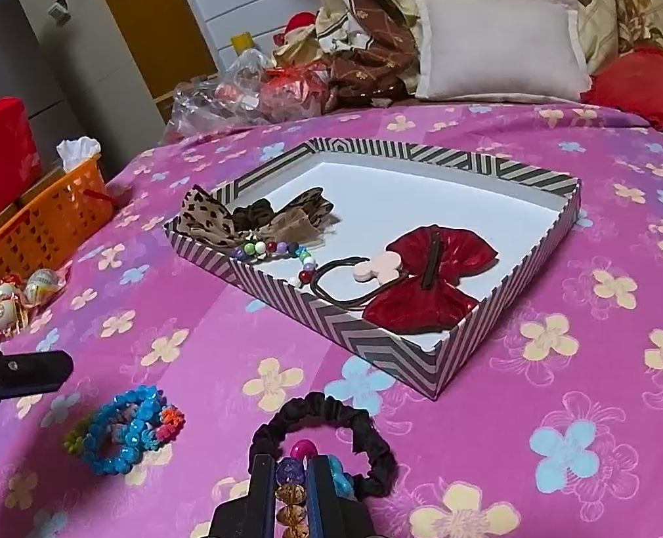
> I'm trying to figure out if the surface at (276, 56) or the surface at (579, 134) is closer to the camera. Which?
surface at (579, 134)
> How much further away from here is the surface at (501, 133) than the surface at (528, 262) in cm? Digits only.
25.8
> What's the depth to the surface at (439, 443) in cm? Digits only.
17.3
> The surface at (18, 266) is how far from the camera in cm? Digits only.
47.1
